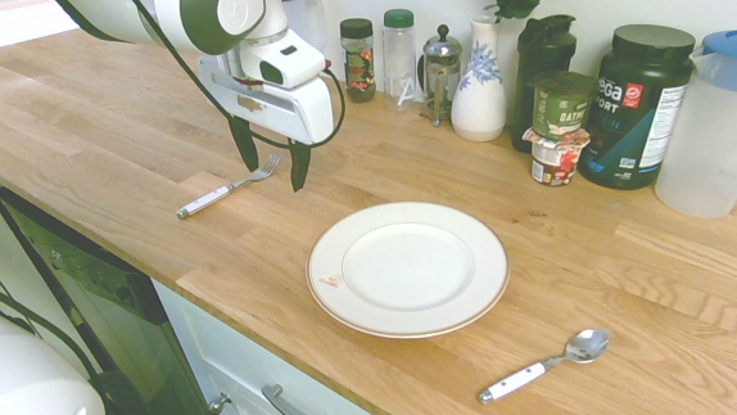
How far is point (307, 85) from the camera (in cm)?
59.2
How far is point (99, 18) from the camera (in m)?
0.484
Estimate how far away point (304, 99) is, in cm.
58.6
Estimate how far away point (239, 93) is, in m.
0.647
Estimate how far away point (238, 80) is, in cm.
61.3
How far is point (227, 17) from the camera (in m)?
0.472
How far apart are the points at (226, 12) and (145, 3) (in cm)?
7.0
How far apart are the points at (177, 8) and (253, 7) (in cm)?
7.5
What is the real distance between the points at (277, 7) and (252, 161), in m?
0.241
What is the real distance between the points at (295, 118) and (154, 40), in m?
0.173
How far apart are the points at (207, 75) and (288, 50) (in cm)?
14.8
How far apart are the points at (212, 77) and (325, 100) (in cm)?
16.9
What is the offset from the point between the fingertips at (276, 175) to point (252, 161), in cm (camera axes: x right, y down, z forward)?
-3.6, -2.1, 0.3
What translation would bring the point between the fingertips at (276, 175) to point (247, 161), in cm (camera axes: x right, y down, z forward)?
-4.3, -2.1, 0.0
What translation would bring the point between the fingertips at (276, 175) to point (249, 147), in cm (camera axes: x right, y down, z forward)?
-3.5, -3.9, -1.3
